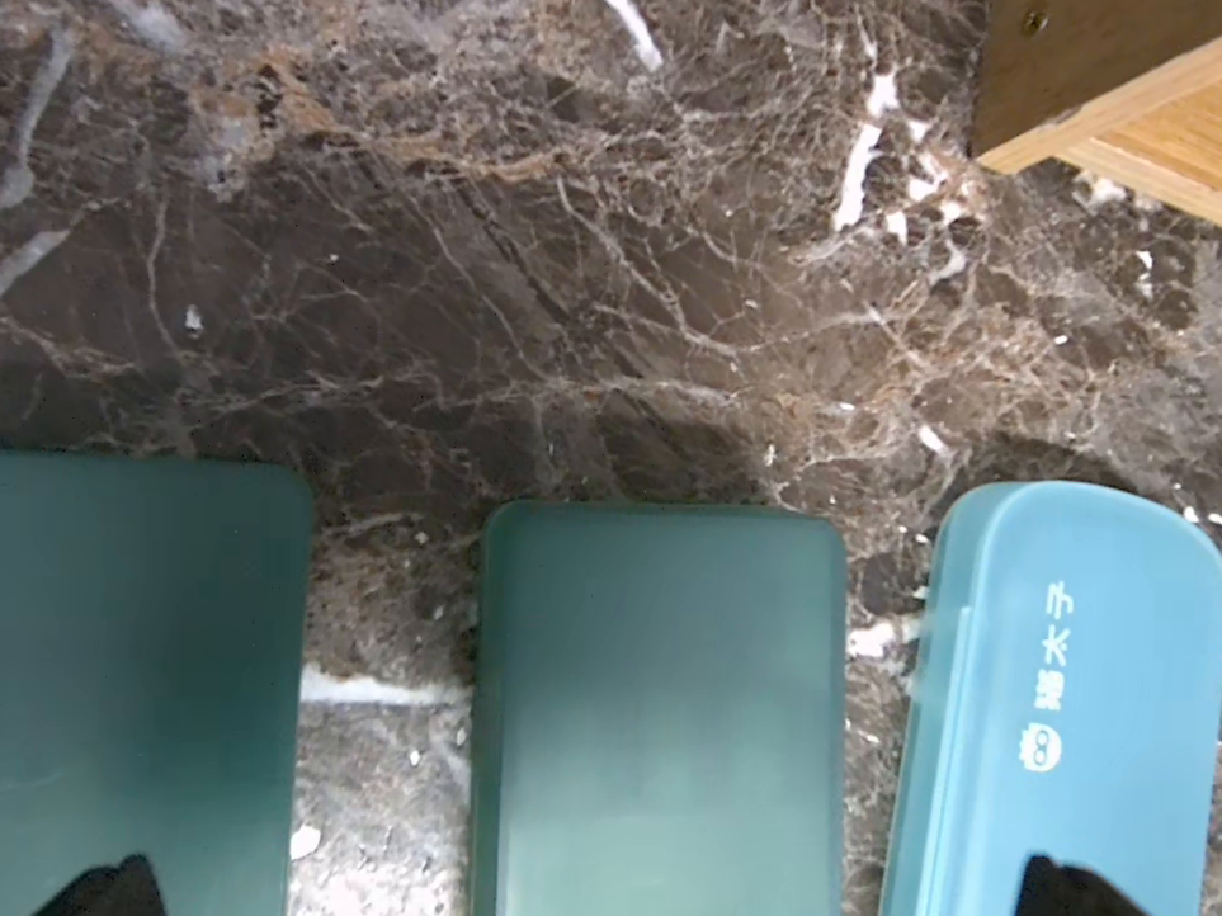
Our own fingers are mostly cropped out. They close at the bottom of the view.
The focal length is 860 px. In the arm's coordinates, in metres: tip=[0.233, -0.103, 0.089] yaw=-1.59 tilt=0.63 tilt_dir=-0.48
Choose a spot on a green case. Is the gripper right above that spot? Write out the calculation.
Green case: at (46, 650)
Spot straight below the gripper: (512, 768)
Offset right in the picture ≈ -0.070 m
Offset up in the picture ≈ 0.023 m
Picture right, in the arm's axes = (cos(yaw), sin(yaw)) = (cos(-1.59), sin(-1.59)) = (-0.019, -1.000)
Picture up, in the arm's axes = (-sin(yaw), cos(yaw)) = (1.000, -0.019)
Move = offset right × picture right + offset up × picture up = -0.070 × (-0.019, -1.000) + 0.023 × (1.000, -0.019) = (0.024, 0.070) m
Goal = tip + move = (0.233, -0.103) + (0.024, 0.070) = (0.257, -0.033) m
Distance to move = √(0.024² + 0.070²) = 0.074 m
Lined up (within 0.02 m)? 0.074 ≥ 0.02, so no
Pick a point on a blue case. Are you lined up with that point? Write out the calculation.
Blue case: at (1070, 687)
Spot straight below the gripper: (512, 768)
Offset right in the picture ≈ 0.123 m
Offset up in the picture ≈ 0.004 m
Picture right, in the arm's axes = (cos(yaw), sin(yaw)) = (cos(-1.59), sin(-1.59)) = (-0.019, -1.000)
Picture up, in the arm's axes = (-sin(yaw), cos(yaw)) = (1.000, -0.019)
Move = offset right × picture right + offset up × picture up = 0.123 × (-0.019, -1.000) + 0.004 × (1.000, -0.019) = (0.002, -0.123) m
Goal = tip + move = (0.233, -0.103) + (0.002, -0.123) = (0.235, -0.226) m
Distance to move = √(0.002² + (-0.123)²) = 0.123 m
Lined up (within 0.02 m)? 0.123 ≥ 0.02, so no
